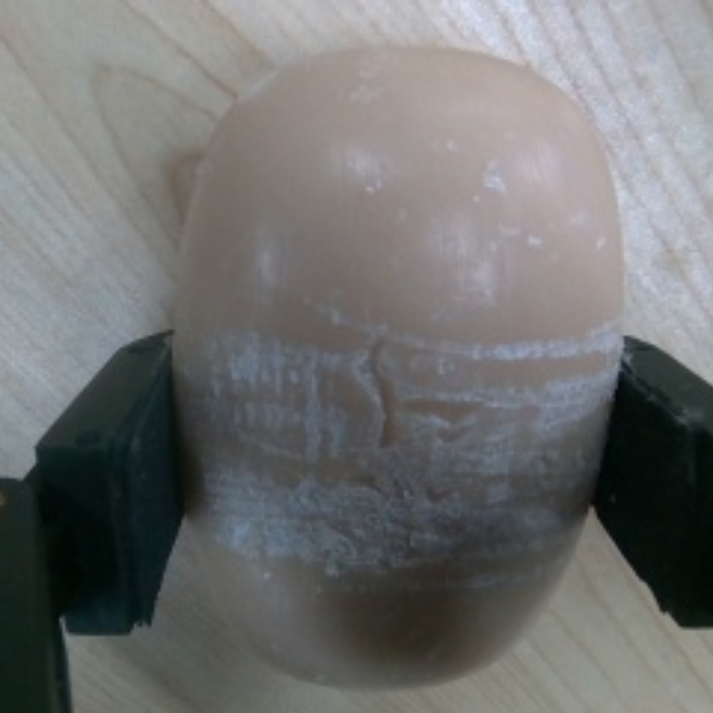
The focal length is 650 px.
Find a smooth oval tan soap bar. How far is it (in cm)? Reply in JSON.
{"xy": [396, 310], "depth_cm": 6.4}
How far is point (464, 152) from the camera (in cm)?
6.3
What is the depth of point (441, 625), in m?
0.078
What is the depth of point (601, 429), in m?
0.080
